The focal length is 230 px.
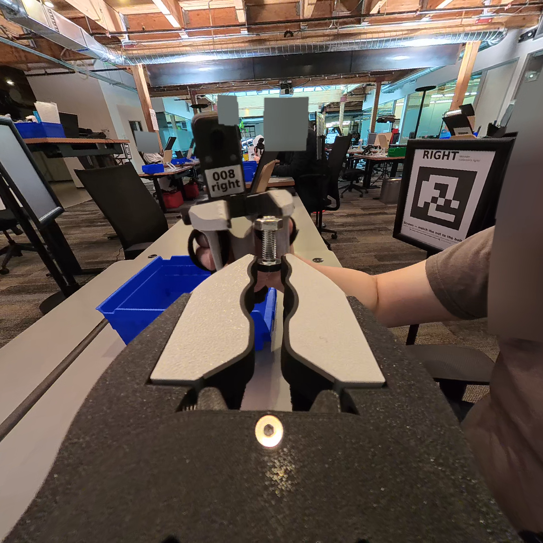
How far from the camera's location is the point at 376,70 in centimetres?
492.5

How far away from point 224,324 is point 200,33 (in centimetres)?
642.8

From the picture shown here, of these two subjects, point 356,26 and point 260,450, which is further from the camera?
point 356,26

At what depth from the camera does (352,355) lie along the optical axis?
71 mm

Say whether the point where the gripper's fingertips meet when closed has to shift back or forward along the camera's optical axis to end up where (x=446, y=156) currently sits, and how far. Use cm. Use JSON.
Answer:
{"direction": "forward", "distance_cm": 44.0}

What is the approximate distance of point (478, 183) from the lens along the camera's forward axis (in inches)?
21.28

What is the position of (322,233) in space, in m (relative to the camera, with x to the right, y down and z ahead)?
(0.649, -0.483, 2.894)

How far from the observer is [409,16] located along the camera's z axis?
13.846ft

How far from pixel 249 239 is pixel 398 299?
0.302 meters

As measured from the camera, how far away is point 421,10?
13.013 feet

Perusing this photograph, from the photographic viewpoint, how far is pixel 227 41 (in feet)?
14.391

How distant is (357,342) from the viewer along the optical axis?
7.5cm

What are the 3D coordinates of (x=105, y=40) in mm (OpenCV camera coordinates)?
(-3134, -4374, 4304)

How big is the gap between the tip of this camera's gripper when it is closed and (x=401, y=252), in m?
2.535

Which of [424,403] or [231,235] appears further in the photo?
[231,235]

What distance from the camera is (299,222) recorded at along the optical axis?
3.907 feet

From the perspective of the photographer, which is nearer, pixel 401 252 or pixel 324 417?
pixel 324 417

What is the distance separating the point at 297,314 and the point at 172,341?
44 mm

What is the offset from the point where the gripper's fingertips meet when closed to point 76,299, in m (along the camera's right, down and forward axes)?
(-0.509, 0.082, 0.452)

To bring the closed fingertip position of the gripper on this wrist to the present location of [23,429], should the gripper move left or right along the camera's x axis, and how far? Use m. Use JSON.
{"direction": "left", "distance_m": 0.343}

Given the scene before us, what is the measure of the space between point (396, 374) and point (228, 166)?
0.244 m

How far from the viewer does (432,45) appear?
474.5cm

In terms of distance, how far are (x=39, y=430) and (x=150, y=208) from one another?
1424 mm

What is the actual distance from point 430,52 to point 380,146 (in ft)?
8.803

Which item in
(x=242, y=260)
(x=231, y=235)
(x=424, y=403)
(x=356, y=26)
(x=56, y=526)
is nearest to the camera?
(x=56, y=526)

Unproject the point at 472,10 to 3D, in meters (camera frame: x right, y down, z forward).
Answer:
(3.538, -4.597, 4.005)

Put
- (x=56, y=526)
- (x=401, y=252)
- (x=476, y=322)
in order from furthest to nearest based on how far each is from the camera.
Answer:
(x=401, y=252) → (x=476, y=322) → (x=56, y=526)
